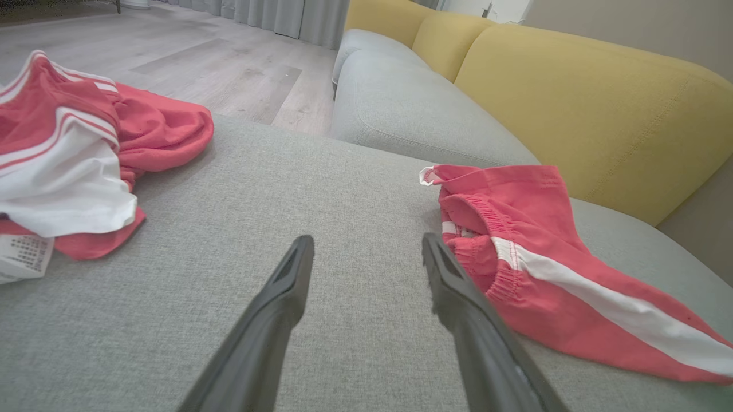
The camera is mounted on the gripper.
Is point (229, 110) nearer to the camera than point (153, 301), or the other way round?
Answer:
point (153, 301)
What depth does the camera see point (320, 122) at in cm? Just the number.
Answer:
144.9
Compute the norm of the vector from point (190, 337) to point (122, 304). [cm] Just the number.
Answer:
4.6
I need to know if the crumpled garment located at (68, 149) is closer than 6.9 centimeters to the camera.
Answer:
no
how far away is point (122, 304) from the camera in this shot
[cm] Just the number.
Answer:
15.7
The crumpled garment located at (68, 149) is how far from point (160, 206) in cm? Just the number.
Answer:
6.8
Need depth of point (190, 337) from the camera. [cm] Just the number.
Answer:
15.5
